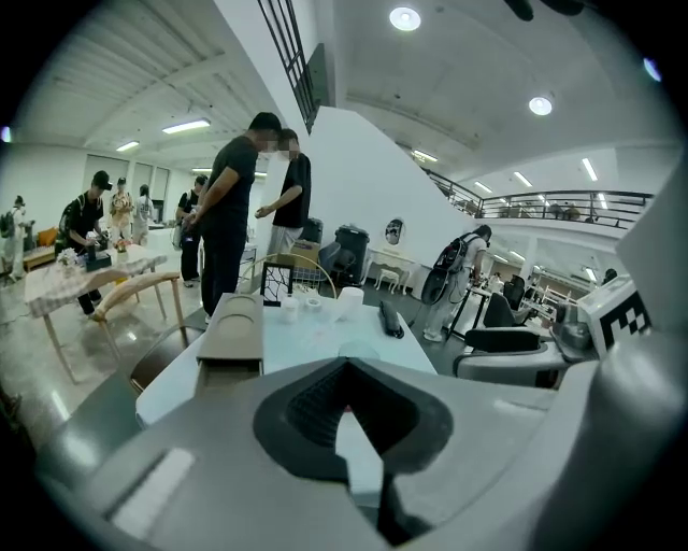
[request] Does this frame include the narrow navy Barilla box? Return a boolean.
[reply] False
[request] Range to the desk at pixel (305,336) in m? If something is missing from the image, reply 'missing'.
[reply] 0.43 m or so.
